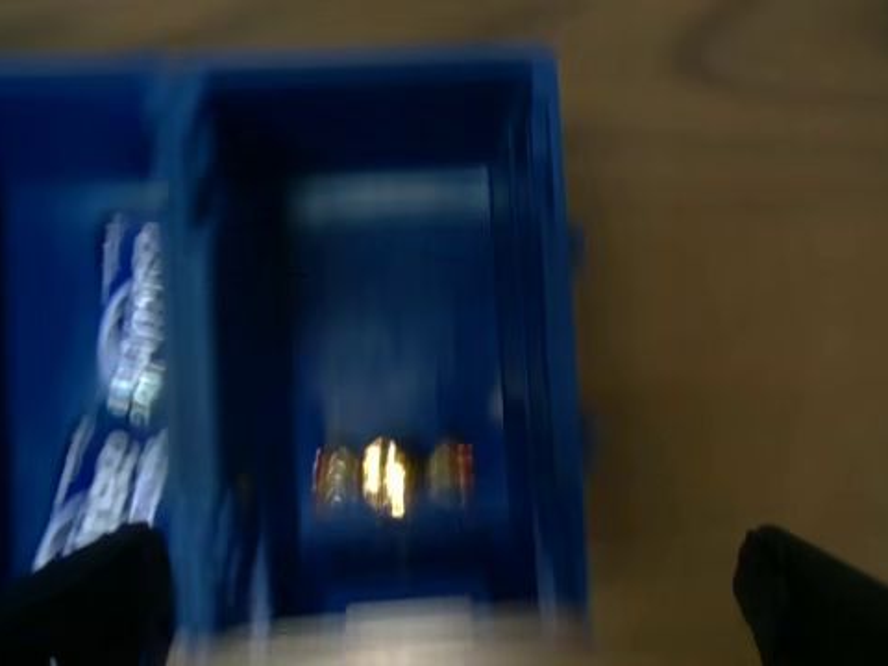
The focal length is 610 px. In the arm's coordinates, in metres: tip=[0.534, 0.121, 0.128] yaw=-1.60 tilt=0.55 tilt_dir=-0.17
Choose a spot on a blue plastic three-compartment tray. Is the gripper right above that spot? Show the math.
Blue plastic three-compartment tray: at (548, 333)
Going straight down, the gripper lands at: (435, 436)
Error right in the picture ≈ 0.026 m
Error up in the picture ≈ 0.035 m
Picture right, in the arm's axes = (cos(yaw), sin(yaw)) = (cos(-1.60), sin(-1.60)) = (-0.029, -1.000)
Picture up, in the arm's axes = (-sin(yaw), cos(yaw)) = (1.000, -0.029)
Move = error right · picture right + error up · picture up = 0.026 · (-0.029, -1.000) + 0.035 · (1.000, -0.029) = (0.034, -0.027) m
Goal = tip + move = (0.534, 0.121) + (0.034, -0.027) = (0.568, 0.094) m
Distance to move = √(0.034² + (-0.027)²) = 0.043 m
Lined up (within 0.02 m)? 0.043 ≥ 0.02, so no
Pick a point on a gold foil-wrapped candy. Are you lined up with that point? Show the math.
Gold foil-wrapped candy: at (393, 474)
Going straight down, the gripper lands at: (435, 436)
Error right in the picture ≈ -0.015 m
Error up in the picture ≈ -0.014 m
Picture right, in the arm's axes = (cos(yaw), sin(yaw)) = (cos(-1.60), sin(-1.60)) = (-0.029, -1.000)
Picture up, in the arm's axes = (-sin(yaw), cos(yaw)) = (1.000, -0.029)
Move = error right · picture right + error up · picture up = -0.015 · (-0.029, -1.000) + (-0.014) · (1.000, -0.029) = (-0.014, 0.015) m
Goal = tip + move = (0.534, 0.121) + (-0.014, 0.015) = (0.520, 0.136) m
Distance to move = √((-0.014)² + 0.015²) = 0.021 m
Lined up (within 0.02 m)? 0.021 ≥ 0.02, so no
